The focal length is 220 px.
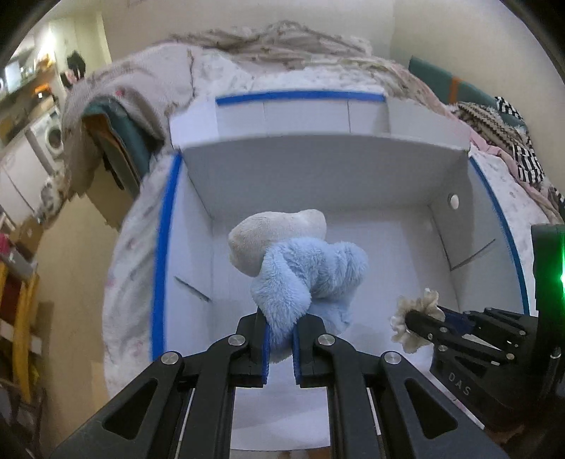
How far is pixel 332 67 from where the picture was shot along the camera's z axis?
0.76 m

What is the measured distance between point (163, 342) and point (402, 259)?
0.27m

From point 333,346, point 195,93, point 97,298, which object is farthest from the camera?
point 97,298

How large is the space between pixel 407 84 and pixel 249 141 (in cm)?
104.7

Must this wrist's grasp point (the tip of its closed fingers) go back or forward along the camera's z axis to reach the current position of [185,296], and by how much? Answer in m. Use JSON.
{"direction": "forward", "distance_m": 0.033}

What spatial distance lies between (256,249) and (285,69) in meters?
1.24

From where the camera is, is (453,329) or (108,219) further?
(108,219)

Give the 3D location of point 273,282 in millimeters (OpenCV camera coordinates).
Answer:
(-3, 20, 99)

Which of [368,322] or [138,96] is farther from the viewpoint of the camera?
[138,96]

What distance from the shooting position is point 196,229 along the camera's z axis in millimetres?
212

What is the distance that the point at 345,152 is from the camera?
192mm

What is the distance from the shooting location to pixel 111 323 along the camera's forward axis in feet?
0.74

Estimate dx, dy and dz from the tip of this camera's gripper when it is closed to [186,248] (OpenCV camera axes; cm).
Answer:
(-8.1, -2.7, 4.8)

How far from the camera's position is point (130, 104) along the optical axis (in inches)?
12.01

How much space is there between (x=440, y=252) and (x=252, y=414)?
0.32m

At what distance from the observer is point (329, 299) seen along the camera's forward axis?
0.397 feet

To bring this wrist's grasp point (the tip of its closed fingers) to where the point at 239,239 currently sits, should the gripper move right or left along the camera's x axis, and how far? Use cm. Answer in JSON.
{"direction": "left", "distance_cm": 2.2}

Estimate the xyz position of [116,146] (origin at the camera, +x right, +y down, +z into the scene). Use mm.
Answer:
(-341, -195, 327)

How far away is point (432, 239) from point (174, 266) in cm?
32.2

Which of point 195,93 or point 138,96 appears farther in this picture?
point 195,93

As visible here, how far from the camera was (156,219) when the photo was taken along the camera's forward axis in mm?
318

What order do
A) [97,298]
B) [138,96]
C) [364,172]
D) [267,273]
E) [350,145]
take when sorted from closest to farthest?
[267,273]
[350,145]
[364,172]
[138,96]
[97,298]

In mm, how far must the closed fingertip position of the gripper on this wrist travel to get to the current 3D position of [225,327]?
127

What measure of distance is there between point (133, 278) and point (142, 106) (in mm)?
363

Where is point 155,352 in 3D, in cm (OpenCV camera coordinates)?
(-7.6, 6.8, 10.4)

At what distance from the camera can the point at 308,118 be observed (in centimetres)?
35.9

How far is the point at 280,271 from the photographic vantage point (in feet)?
0.33
